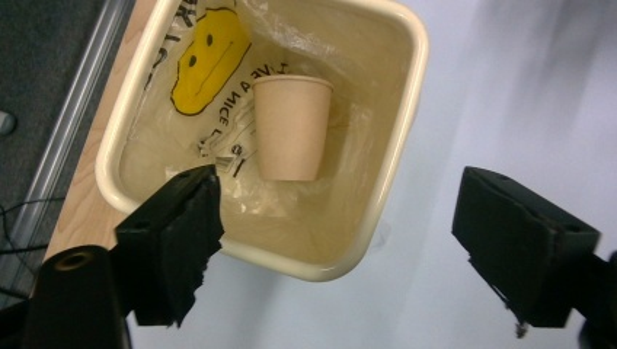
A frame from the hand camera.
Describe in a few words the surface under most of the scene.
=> A smooth, pale tabletop
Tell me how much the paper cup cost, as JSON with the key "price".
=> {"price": "can't tell from the photo"}
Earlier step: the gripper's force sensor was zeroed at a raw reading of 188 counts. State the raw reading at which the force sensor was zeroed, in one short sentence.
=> The force sensor was zeroed at 188 counts.
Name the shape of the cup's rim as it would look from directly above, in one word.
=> Round
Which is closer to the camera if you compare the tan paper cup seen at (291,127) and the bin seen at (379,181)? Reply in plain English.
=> The bin is in front.
